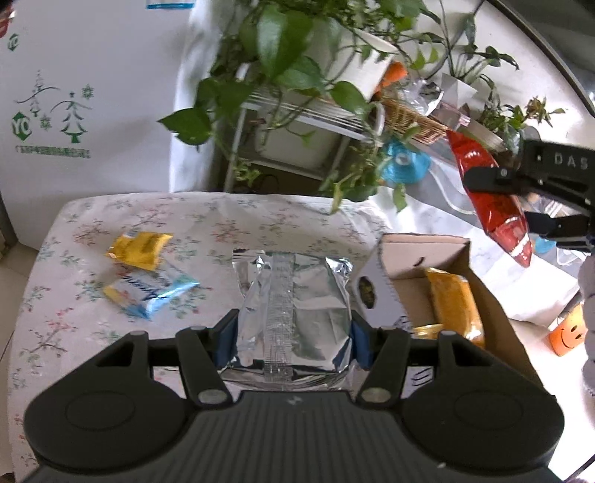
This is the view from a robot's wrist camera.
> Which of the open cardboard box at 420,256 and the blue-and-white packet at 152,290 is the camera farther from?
The open cardboard box.
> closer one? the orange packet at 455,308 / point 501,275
The orange packet at 455,308.
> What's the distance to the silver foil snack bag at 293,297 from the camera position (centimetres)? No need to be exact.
Approximately 13 centimetres.
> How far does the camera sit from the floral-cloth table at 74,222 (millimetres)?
Approximately 301 millimetres.
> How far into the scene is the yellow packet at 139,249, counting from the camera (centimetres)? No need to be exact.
Approximately 27 centimetres.
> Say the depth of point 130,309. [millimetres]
Approximately 236 millimetres.
